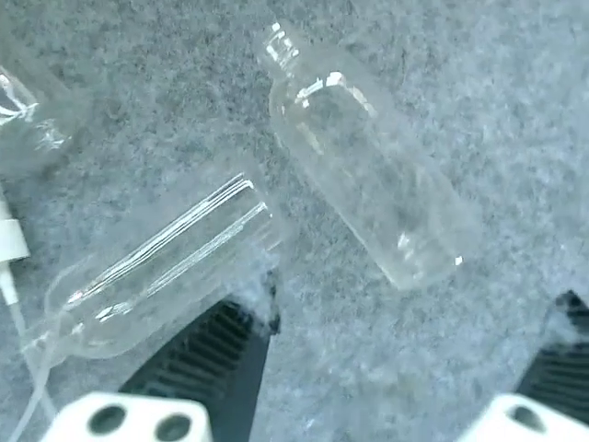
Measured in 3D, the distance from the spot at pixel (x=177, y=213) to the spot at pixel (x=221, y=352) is 10 centimetres.
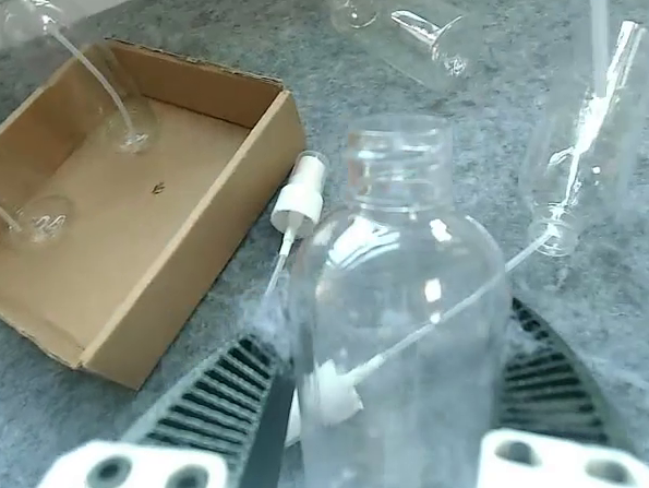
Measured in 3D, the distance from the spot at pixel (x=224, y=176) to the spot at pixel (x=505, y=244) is 13 centimetres.
